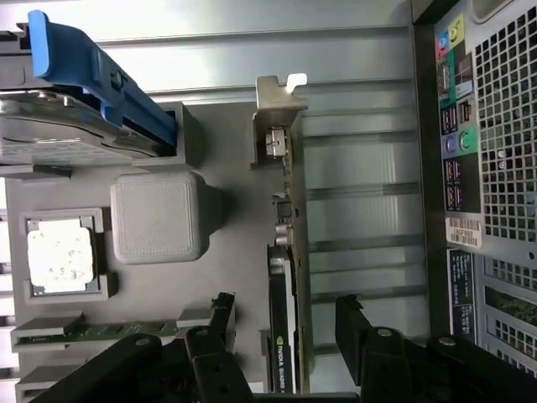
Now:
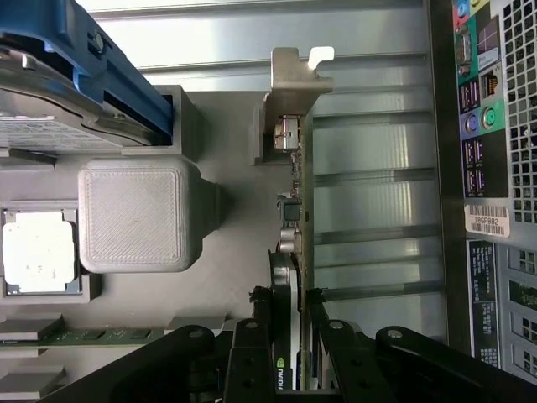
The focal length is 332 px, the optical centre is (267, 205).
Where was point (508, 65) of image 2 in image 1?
[480, 97]
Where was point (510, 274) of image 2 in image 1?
[485, 280]
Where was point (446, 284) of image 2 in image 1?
[429, 288]
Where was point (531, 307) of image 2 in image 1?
[504, 310]
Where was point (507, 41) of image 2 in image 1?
[478, 76]
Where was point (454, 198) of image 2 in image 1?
[436, 211]
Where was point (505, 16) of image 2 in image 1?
[477, 54]
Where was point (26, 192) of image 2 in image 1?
[50, 203]
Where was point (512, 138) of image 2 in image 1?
[483, 161]
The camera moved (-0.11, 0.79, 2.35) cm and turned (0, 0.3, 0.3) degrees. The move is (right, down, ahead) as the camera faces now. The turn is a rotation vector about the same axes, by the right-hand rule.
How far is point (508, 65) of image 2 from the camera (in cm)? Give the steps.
Same point in image 1: (480, 97)
Lens distortion: small
With the camera's turn undone = (480, 97) rotated by (0, -0.3, -0.3) degrees = (477, 96)
Shift in x = 477 - 508 = -31 px
Pixels from centre = 477 - 267 = 210 px
Depth = (focal length * move right - pixels from centre * move ahead) / shift = (332 * (-0.11) - 210 * 2.35) / (-31) = (-36.52 - 493.5) / (-31) = -530.02 / (-31) = 17.1 cm
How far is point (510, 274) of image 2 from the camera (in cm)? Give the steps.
Same point in image 1: (485, 280)
Lens distortion: small
With the camera's turn undone = (485, 280) rotated by (0, -0.3, -0.3) degrees = (483, 279)
Shift in x = 483 - 510 = -27 px
Pixels from centre = 483 - 267 = 216 px
Depth = (focal length * move right - pixels from centre * move ahead) / shift = (332 * (-0.11) - 216 * 2.35) / (-27) = (-36.52 - 507.6) / (-27) = -544.12 / (-27) = 20.2 cm
